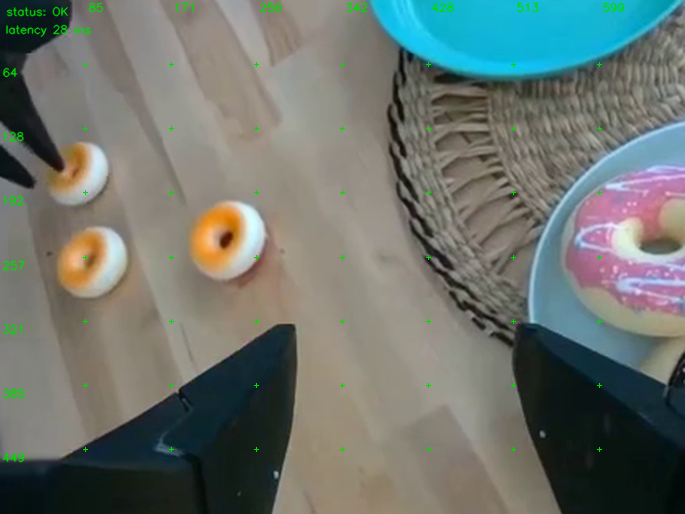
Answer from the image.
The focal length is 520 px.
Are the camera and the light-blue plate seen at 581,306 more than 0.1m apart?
Yes.

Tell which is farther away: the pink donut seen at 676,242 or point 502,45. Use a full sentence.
Of the pink donut seen at 676,242 and point 502,45, the one sitting further away is point 502,45.

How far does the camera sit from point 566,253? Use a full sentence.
The scene depth at point 566,253 is 0.232m.

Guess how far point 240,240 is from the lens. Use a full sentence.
The distance from the camera to point 240,240 is 0.318m.

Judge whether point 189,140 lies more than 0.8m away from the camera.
No.

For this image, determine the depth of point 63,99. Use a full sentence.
Point 63,99 is at a depth of 0.449m.

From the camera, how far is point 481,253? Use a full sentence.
Point 481,253 is at a depth of 0.279m.

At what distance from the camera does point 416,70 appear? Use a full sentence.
From the viewpoint of this photo, point 416,70 is 0.332m away.

